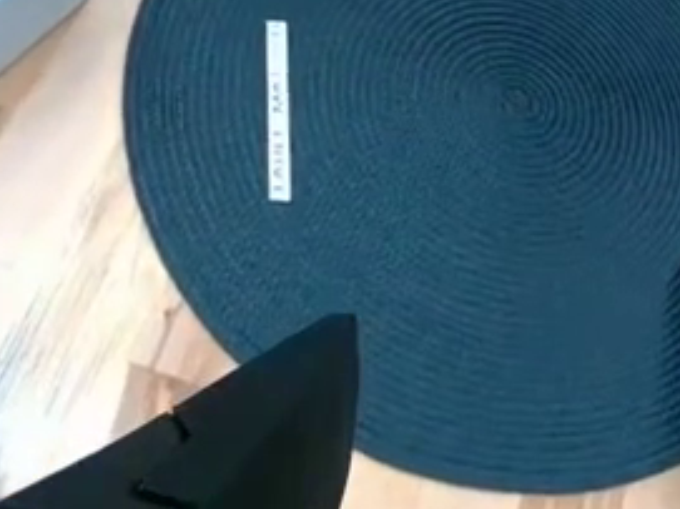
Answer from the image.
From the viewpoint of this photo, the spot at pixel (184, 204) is thirty-seven centimetres away.
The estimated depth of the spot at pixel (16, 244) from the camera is thirty-six centimetres.
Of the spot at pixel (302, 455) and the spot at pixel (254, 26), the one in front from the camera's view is the spot at pixel (302, 455).
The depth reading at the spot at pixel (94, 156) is thirty-eight centimetres.
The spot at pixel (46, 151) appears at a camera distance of thirty-seven centimetres.
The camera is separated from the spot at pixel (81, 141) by thirty-eight centimetres.
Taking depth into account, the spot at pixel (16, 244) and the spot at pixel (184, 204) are seven centimetres apart.
